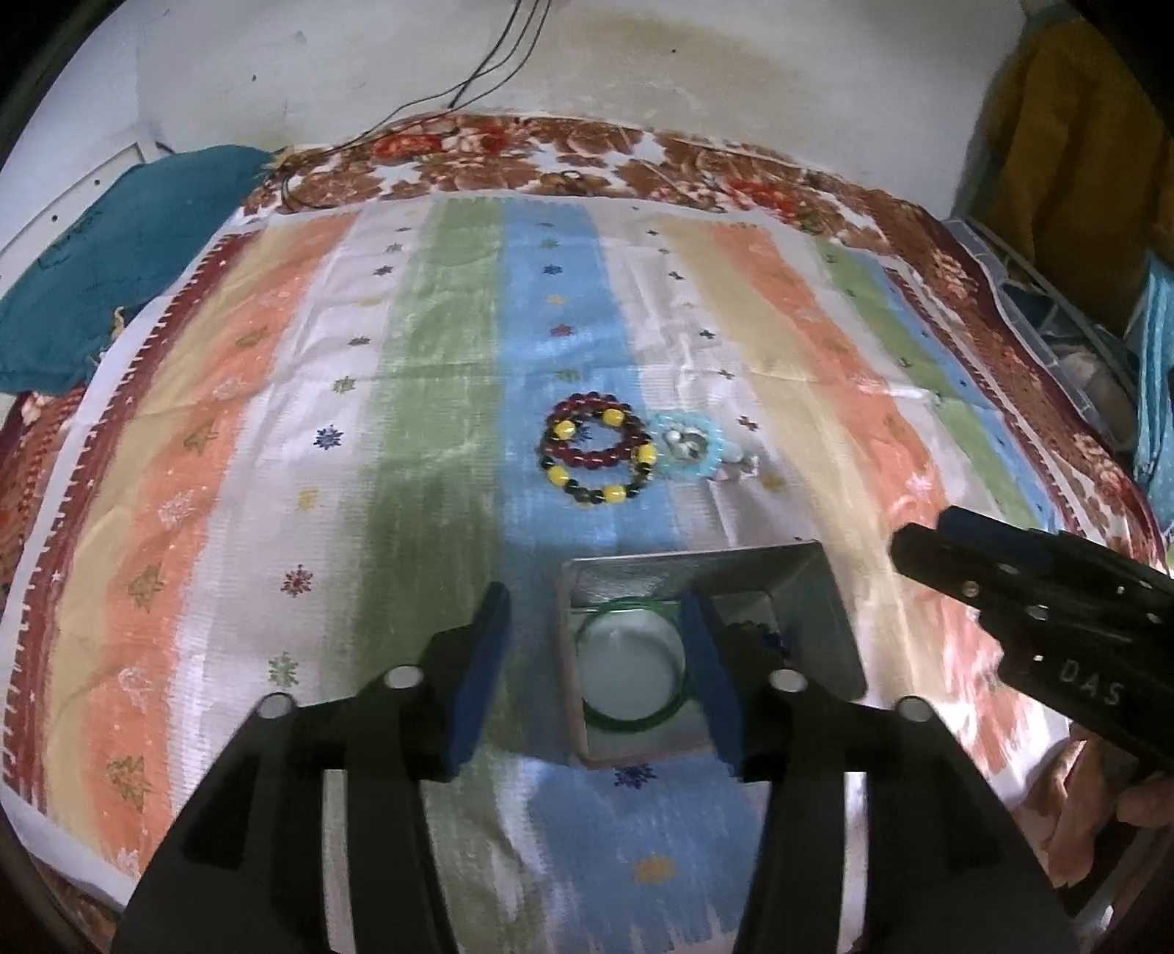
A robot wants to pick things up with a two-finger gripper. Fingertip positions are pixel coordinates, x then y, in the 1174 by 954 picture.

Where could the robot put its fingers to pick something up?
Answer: [[669, 537], [683, 625]]

